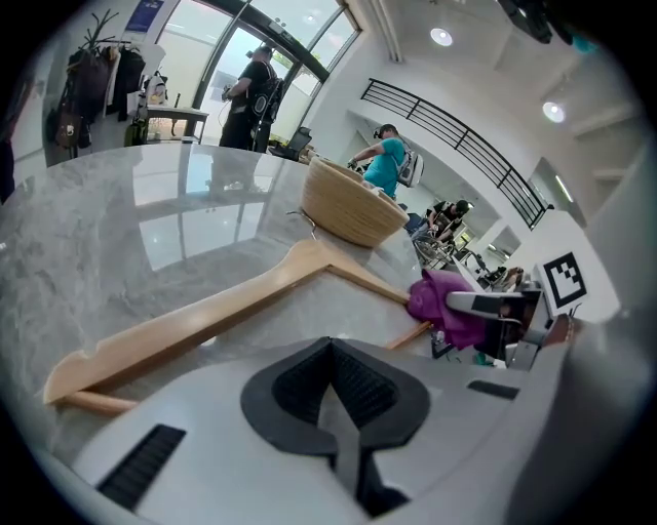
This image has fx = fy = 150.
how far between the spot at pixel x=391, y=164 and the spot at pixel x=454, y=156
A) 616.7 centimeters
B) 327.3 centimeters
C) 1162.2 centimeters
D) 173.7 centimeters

B)

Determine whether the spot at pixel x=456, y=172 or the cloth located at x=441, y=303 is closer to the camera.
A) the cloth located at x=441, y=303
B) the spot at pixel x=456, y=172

A)

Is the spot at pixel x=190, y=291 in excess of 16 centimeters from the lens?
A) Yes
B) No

B)

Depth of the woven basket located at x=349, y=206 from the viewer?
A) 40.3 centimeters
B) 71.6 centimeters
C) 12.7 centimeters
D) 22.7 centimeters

D)

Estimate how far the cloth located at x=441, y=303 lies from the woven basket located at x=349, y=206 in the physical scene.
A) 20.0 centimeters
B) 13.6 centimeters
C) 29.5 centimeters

A)

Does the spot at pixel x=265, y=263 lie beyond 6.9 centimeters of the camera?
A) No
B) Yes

B)

